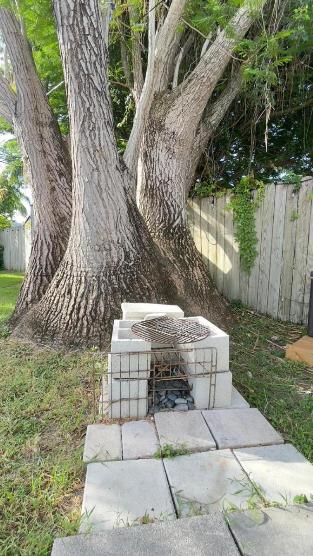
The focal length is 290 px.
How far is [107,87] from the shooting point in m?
2.97

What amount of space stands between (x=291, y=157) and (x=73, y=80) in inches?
200

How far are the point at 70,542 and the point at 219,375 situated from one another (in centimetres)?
116

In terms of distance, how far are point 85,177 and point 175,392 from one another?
2.13 m

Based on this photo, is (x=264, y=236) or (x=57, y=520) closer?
(x=57, y=520)

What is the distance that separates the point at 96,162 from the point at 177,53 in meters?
2.68

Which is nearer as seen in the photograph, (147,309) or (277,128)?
(147,309)

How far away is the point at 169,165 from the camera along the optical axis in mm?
3877

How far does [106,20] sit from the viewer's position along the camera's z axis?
10.4 feet

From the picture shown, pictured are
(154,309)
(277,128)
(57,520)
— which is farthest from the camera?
(277,128)

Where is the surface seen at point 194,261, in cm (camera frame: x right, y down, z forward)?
(49, -22, 376)

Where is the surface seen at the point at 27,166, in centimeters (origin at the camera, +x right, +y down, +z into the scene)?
(-155, -134, 358)

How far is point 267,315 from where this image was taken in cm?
388

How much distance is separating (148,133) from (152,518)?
13.0 feet

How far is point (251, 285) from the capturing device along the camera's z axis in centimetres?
407

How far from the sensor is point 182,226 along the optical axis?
385cm

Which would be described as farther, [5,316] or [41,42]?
[5,316]

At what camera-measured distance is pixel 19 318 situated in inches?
135

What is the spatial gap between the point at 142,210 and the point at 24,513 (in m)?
3.28

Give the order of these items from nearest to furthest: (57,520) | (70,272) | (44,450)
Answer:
(57,520), (44,450), (70,272)

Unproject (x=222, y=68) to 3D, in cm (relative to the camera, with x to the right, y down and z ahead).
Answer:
(81, -256, 359)

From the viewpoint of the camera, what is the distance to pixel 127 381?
1.83 meters

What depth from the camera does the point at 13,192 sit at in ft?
47.0
